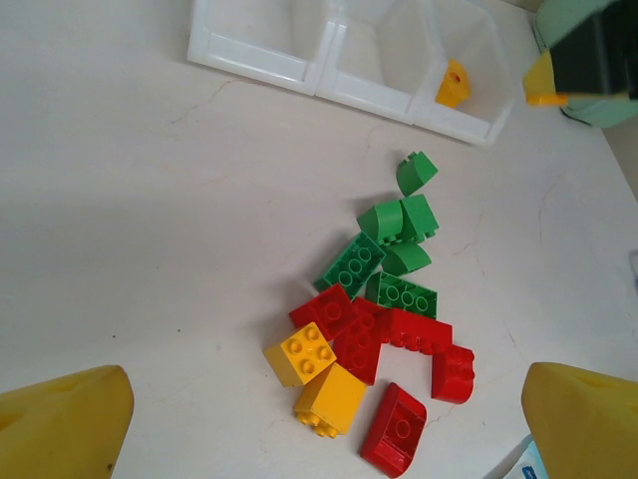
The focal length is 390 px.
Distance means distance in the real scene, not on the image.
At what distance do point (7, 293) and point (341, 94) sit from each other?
319 mm

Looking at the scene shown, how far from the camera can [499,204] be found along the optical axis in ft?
1.605

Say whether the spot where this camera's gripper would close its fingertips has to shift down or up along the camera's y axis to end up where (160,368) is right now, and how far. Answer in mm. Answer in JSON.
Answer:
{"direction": "down", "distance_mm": 51}

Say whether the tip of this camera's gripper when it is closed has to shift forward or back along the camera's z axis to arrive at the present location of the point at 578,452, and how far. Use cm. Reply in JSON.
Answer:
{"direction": "back", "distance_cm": 1.8}

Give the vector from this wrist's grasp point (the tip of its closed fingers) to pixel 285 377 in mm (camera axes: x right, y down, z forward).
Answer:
(-26, 64, 185)

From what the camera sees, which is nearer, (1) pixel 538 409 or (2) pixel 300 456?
(1) pixel 538 409

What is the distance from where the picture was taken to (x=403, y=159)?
0.439m

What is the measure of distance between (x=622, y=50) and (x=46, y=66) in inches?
16.80

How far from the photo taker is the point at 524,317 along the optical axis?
0.434 metres

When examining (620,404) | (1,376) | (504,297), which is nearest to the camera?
(620,404)

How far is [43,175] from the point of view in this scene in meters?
0.270

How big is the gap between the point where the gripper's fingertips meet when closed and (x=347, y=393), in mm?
198

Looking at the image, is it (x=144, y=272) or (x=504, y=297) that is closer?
(x=144, y=272)

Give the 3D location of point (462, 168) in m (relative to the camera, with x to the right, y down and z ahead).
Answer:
(0.175, -0.087, 0.481)

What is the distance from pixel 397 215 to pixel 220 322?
0.183 m

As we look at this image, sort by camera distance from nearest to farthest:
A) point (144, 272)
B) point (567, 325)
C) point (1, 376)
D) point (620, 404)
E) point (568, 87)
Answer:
point (620, 404) → point (1, 376) → point (144, 272) → point (568, 87) → point (567, 325)

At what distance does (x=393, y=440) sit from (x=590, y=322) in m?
0.346

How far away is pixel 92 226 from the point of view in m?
0.272

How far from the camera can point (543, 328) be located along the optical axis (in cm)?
44.2

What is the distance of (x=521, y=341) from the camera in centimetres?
41.9

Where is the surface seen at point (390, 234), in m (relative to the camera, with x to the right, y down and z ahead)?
(0.066, -0.005, 0.364)

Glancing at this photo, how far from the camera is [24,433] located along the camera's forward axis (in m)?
0.064

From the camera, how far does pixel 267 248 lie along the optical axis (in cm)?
32.5

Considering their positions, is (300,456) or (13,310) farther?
(300,456)

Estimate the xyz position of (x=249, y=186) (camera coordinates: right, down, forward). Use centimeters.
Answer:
(-6.0, -4.6, 33.9)

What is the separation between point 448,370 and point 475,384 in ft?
0.175

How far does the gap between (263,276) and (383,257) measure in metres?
0.106
